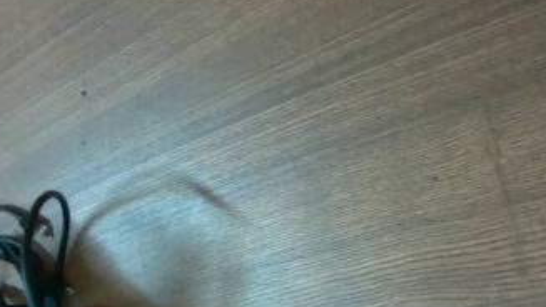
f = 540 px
Operator: how far away is point (478, 302) from the camera in this shot
A) 151 mm
B) 291 mm
Robot: B)
Operator: In terms of distance to the camera, which is greater: point (30, 142) or point (309, 45)?
A) point (30, 142)
B) point (309, 45)
Robot: A)
Operator: Give me the range from the camera to point (451, 24).
A) 311 mm
B) 203 mm
Robot: A)
Operator: 200 mm — is point (368, 145) closer than that to the camera?
A) Yes
B) No
Robot: B)
Operator: Give me the direct distance from point (368, 145) to point (30, 142).
A) 445 mm
B) 301 mm
C) 973 mm
D) 658 mm
Robot: B)
Operator: Please tell me the depth of point (296, 159) as seen from the camera.
A) 227 mm
B) 349 mm
Robot: B)
